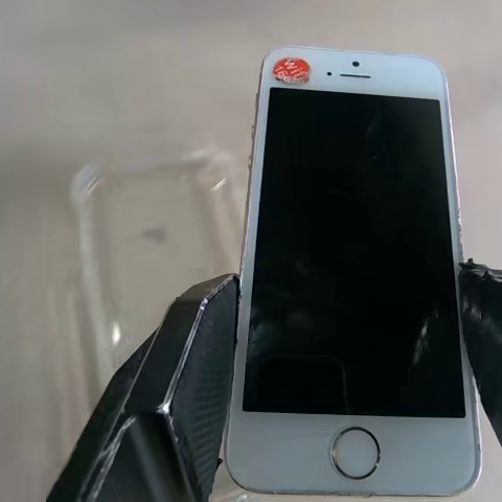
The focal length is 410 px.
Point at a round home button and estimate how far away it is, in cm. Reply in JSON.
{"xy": [357, 452], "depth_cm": 8.6}
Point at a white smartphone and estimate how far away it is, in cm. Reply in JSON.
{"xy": [354, 396], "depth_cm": 9.0}
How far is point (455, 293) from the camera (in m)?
0.099
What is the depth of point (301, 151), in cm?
11.2
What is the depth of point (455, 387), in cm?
9.2
